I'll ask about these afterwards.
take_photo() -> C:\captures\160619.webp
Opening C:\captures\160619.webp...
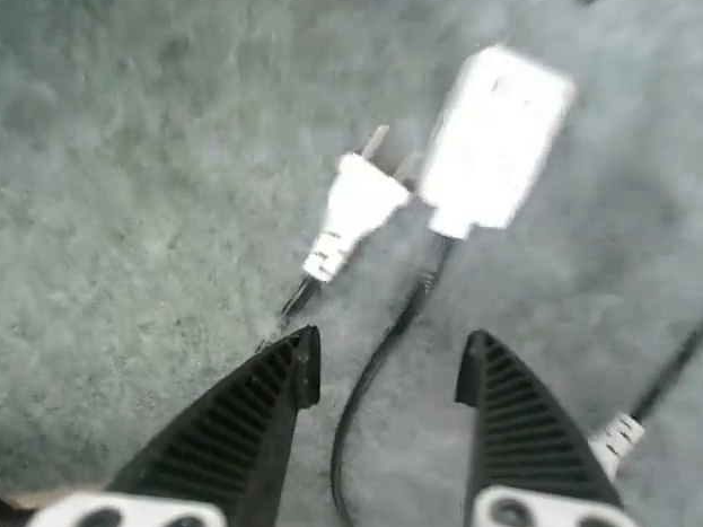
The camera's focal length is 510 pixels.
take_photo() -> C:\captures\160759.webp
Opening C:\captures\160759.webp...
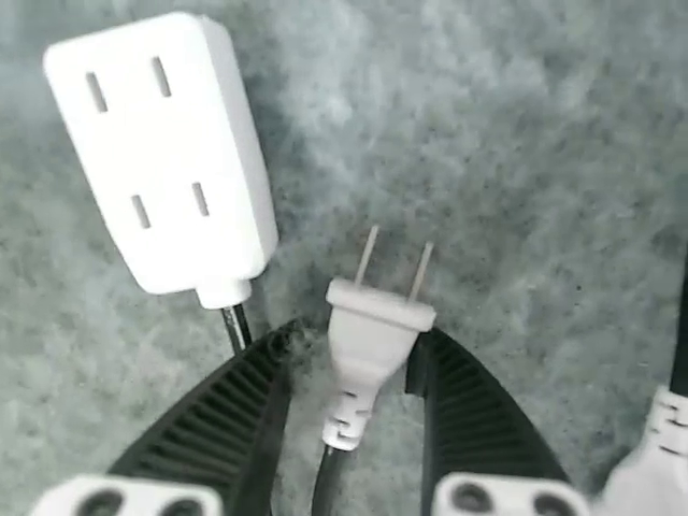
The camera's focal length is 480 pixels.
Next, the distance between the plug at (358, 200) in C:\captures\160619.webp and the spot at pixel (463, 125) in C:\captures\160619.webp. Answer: 1.6 inches
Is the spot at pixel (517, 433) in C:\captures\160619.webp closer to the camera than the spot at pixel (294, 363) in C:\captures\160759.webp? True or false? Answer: true
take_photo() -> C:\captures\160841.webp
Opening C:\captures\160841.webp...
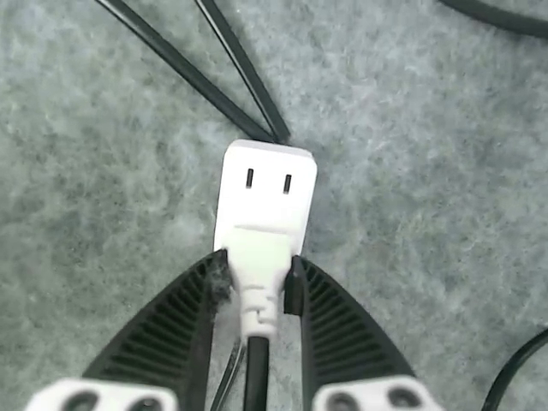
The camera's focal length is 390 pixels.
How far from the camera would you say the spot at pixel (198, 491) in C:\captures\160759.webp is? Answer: 2.8 inches
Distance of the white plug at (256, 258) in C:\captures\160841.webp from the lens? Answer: 4.8 inches
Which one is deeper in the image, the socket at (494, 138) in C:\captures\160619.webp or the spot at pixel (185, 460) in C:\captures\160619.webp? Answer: the socket at (494, 138) in C:\captures\160619.webp
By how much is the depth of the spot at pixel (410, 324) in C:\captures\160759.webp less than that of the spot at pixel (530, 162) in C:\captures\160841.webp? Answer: 1.4 inches
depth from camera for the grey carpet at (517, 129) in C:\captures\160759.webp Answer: 4.1 inches
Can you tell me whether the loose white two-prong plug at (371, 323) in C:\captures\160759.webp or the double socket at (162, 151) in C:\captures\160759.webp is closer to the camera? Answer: the double socket
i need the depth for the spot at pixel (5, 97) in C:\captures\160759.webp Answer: 4.0 inches
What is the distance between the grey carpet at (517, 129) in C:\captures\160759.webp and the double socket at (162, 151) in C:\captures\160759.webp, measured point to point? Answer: 2.8 inches
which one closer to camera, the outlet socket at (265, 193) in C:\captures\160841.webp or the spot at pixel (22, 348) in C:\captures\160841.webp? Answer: the outlet socket at (265, 193) in C:\captures\160841.webp
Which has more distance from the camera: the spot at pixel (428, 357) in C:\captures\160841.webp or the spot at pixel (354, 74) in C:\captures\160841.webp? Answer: the spot at pixel (428, 357) in C:\captures\160841.webp
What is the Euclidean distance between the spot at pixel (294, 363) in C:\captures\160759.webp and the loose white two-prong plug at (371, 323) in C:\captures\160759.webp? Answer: 0.9 inches
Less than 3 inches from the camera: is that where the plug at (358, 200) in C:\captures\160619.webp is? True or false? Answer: false
